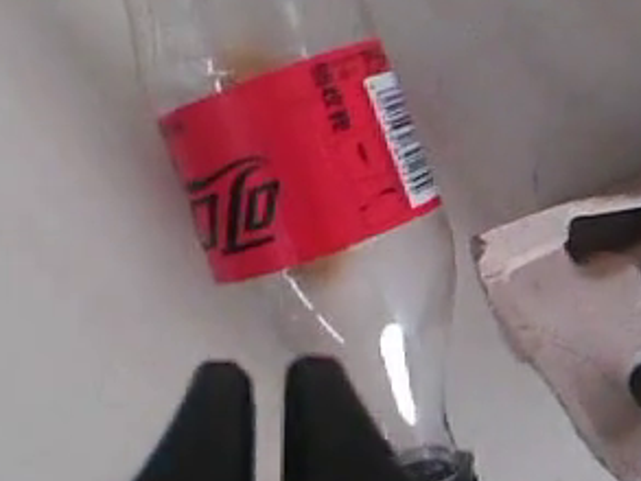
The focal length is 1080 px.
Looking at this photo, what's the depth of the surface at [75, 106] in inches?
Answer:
12.0 inches
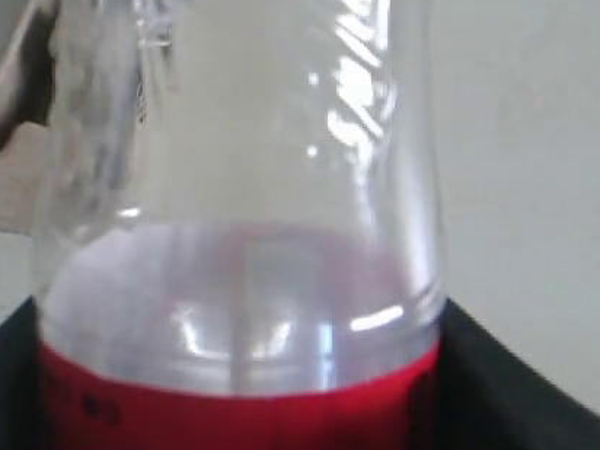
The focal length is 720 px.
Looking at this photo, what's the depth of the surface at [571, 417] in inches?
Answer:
3.4 inches
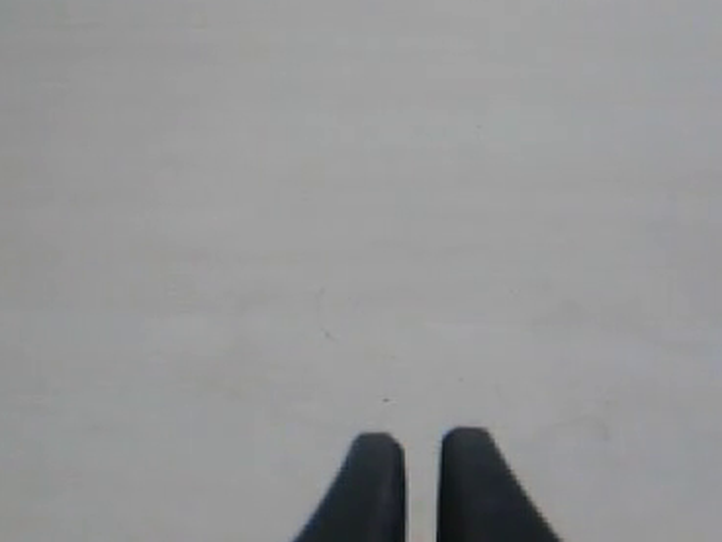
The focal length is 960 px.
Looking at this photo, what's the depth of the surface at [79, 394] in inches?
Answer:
15.2 inches
